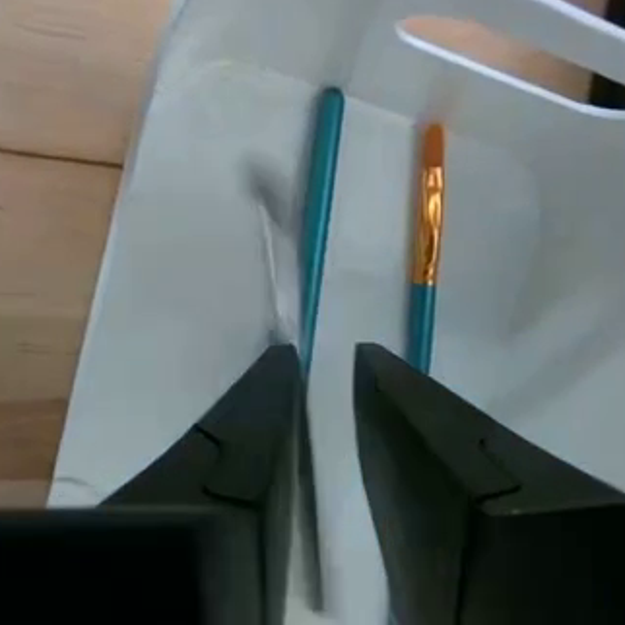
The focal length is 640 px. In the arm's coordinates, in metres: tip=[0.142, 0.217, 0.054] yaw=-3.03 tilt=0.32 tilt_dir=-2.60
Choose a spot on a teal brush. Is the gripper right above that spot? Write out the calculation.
Teal brush: pixel (321, 218)
Where the gripper would land: (256, 298)
Offset right in the picture ≈ 0.016 m
Offset up in the picture ≈ 0.020 m
Picture right, in the arm's axes = (cos(yaw), sin(yaw)) = (cos(-3.03), sin(-3.03)) = (-0.994, -0.111)
Picture up, in the arm's axes = (-sin(yaw), cos(yaw)) = (0.111, -0.994)
Move = offset right · picture right + offset up · picture up = 0.016 · (-0.994, -0.111) + 0.020 · (0.111, -0.994) = (-0.014, -0.022) m
Target = tip + move = (0.142, 0.217) + (-0.014, -0.022) = (0.128, 0.195) m
Length of the move = √((-0.014)² + (-0.022)²) = 0.026 m
Lined up (within 0.02 m)? 0.026 ≥ 0.02, so no
